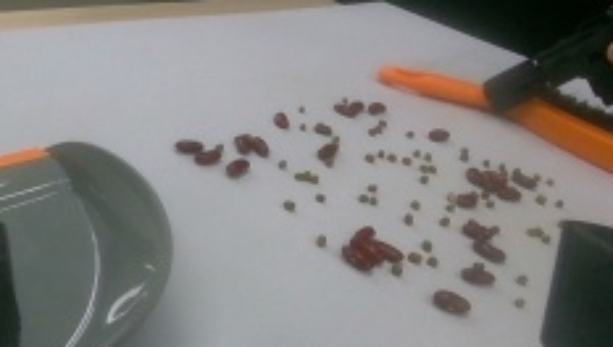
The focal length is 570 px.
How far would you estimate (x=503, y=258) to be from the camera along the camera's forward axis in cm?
28.8

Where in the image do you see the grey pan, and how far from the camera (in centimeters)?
[53, 251], 20.9 centimeters

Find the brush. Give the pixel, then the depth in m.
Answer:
(574,132), 0.433 m

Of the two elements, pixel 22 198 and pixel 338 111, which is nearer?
pixel 22 198

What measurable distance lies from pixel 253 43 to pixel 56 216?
0.301 meters

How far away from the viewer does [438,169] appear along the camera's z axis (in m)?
0.359

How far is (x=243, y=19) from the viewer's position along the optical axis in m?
0.546

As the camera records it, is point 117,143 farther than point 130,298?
Yes

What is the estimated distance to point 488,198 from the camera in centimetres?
34.1

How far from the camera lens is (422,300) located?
0.806ft

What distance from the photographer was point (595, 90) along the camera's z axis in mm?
441

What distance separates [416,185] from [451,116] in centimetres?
12.6

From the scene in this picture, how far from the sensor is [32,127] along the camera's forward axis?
28.7 cm

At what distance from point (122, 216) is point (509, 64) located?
0.504 metres

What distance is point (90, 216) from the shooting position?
228 millimetres

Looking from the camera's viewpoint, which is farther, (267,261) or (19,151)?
(19,151)

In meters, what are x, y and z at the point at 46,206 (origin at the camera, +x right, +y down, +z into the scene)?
(-0.110, 0.014, 0.229)

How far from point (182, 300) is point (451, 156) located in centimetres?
22.7

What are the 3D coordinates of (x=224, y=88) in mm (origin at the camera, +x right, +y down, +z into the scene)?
(-57, -58, 391)
